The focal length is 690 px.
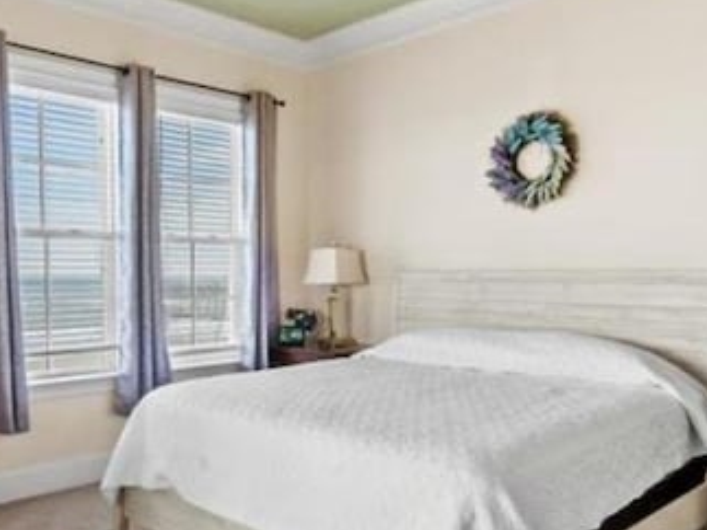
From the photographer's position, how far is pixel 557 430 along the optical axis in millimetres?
2335

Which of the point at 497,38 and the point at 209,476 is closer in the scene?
the point at 209,476

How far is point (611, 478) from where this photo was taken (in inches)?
94.7

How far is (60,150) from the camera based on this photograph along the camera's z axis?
3.66m

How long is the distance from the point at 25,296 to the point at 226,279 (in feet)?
4.57

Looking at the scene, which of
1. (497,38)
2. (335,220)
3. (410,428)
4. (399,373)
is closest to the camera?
(410,428)

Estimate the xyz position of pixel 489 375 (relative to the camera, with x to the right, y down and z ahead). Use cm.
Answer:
(60, 50, 328)

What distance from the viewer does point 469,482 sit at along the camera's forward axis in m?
1.93

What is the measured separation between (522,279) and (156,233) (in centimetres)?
209

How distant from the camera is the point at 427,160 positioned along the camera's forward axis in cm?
442

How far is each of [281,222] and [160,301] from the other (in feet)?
3.99

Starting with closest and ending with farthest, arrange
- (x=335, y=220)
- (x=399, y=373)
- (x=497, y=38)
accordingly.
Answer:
(x=399, y=373) < (x=497, y=38) < (x=335, y=220)

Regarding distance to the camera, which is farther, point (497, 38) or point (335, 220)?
point (335, 220)

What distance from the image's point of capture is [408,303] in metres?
4.45

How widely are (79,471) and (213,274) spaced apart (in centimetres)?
146

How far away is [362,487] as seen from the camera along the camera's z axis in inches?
82.1

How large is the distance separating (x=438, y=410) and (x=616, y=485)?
23.7 inches

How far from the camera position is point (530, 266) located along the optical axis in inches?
156

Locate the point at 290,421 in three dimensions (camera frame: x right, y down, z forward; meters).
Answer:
(-0.23, 0.54, 2.39)

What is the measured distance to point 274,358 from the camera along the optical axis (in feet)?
15.2

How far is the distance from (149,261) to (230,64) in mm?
1492

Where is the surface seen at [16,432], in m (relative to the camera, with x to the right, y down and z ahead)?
(-1.73, 0.86, 3.37)

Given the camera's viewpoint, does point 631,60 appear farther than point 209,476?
Yes
